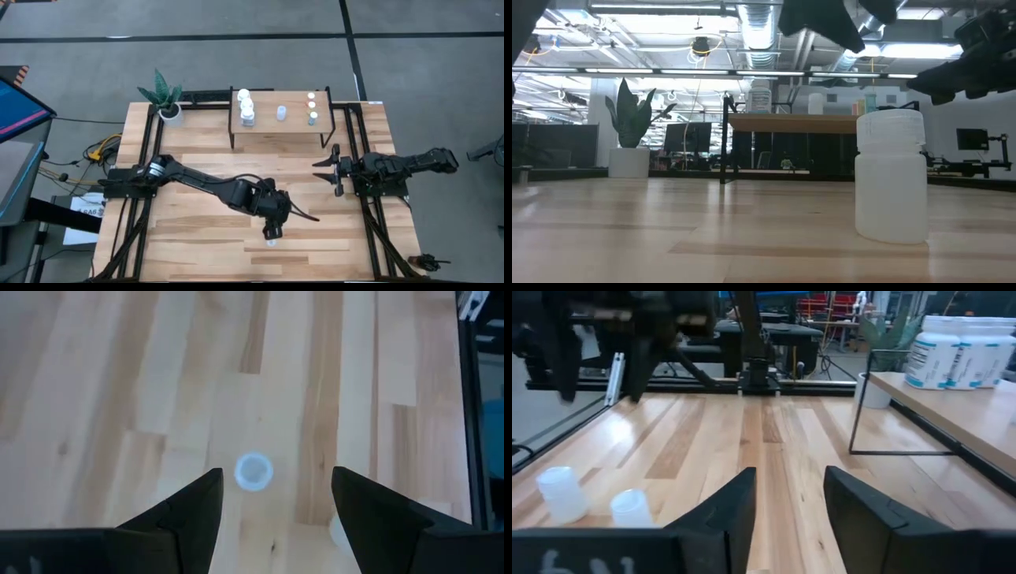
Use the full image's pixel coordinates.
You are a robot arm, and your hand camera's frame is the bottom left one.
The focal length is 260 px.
jaw tip to the pale bluish bottle at (254,471) distance (inches) ... 3.7
